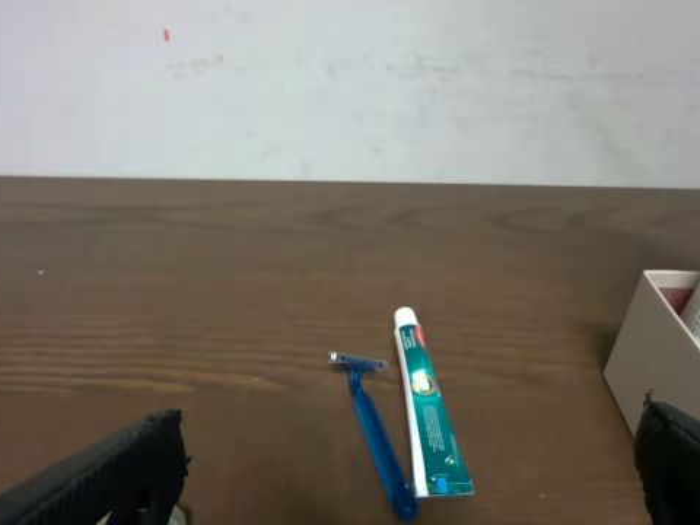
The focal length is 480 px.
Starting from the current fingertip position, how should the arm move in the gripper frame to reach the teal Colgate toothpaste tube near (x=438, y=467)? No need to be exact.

2 cm to the right, 15 cm down and 12 cm forward.

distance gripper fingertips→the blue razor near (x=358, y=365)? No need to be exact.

24 cm.

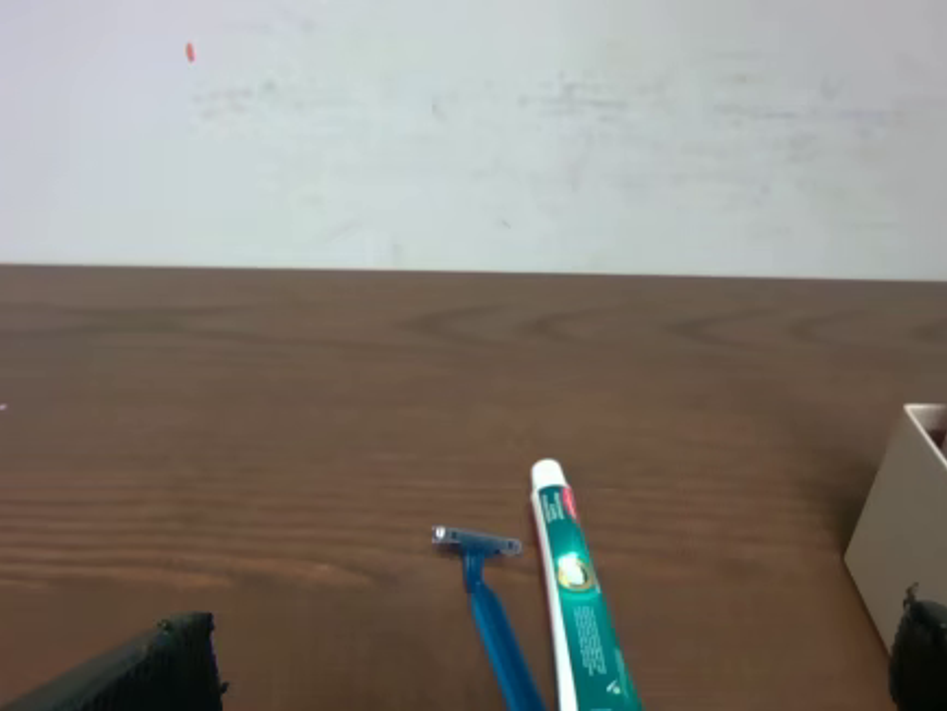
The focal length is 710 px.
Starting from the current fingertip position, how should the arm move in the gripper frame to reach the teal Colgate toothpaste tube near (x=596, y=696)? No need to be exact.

2 cm to the right, 15 cm down and 12 cm forward.

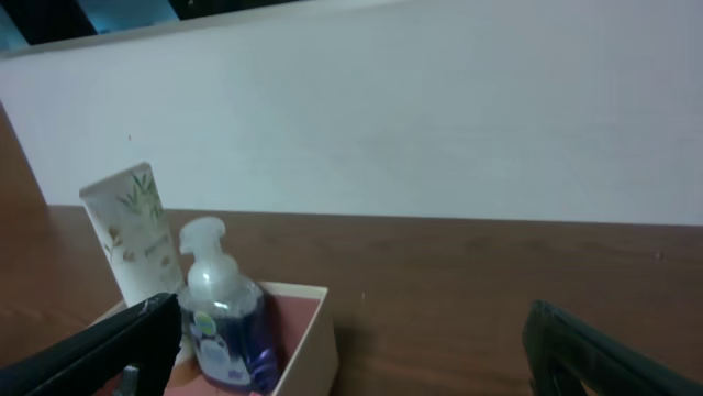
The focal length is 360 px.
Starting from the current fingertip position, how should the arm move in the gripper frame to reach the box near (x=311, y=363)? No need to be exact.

3 cm to the left, 16 cm down and 13 cm forward.

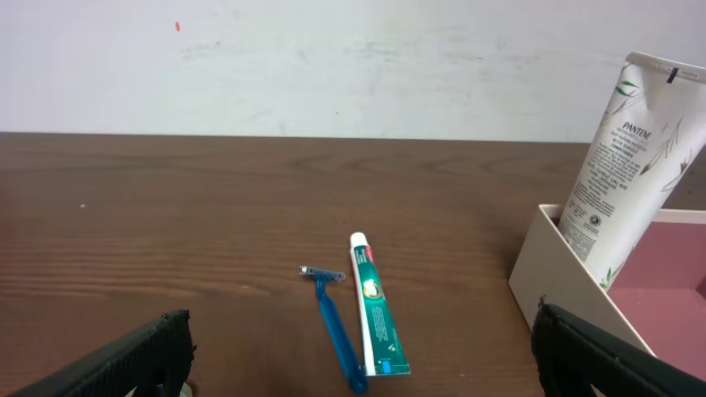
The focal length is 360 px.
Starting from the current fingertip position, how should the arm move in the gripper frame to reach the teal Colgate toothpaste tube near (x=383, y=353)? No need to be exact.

2 cm to the right, 15 cm down and 12 cm forward.

